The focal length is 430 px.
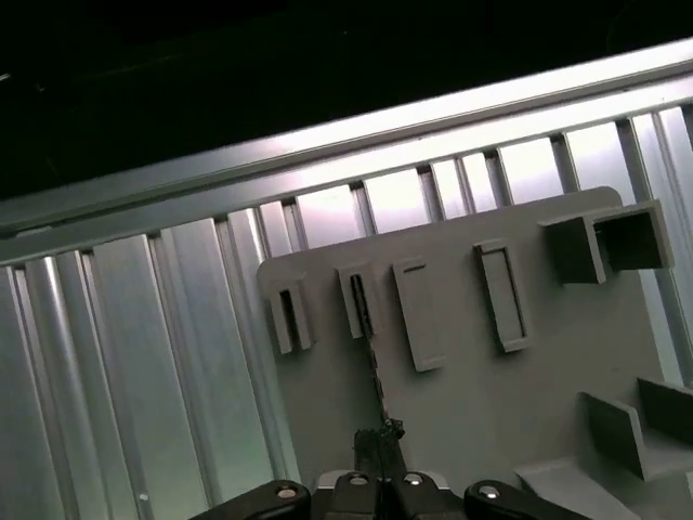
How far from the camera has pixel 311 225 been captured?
0.242 meters

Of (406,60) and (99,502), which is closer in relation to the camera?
(99,502)

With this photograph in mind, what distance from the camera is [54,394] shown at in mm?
238

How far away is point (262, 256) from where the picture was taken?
242 mm

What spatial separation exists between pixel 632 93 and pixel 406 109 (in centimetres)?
13.3

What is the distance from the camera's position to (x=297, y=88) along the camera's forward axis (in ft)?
3.091

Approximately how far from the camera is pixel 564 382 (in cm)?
23.5

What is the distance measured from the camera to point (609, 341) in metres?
0.235

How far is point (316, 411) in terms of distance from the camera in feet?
0.771

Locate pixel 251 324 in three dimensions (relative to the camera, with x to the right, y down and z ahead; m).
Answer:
(-0.052, 0.033, 0.240)

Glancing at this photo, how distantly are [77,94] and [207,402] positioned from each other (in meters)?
0.954

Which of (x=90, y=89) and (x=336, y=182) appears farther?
(x=90, y=89)

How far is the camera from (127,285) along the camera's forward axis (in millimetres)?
240

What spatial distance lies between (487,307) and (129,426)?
21.0cm

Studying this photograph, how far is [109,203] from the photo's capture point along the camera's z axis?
0.791 feet

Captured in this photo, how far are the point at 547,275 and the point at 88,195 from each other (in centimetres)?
26.0

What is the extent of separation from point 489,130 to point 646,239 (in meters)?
0.099

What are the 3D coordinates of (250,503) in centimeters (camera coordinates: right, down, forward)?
(-2.2, 5.5, 9.9)

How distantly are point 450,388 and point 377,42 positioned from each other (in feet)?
3.022

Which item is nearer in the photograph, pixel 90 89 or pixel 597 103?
pixel 597 103

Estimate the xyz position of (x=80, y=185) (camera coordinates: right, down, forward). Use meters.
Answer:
(-0.149, -0.045, 0.240)
